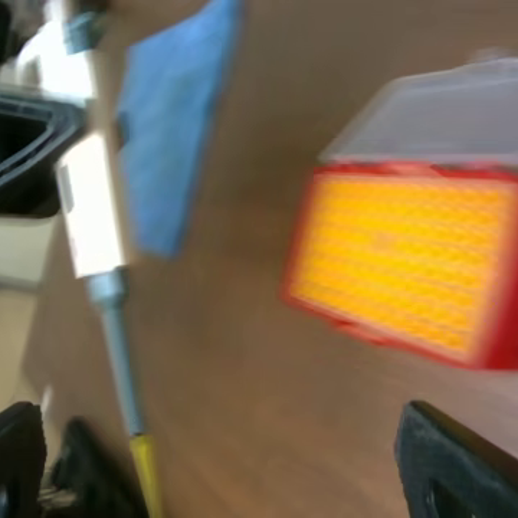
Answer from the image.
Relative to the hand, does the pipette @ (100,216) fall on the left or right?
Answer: Left
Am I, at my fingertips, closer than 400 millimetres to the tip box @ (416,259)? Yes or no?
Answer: Yes
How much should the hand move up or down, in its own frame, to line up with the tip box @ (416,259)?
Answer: 36 millimetres down
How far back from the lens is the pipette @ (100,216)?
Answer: 229 millimetres
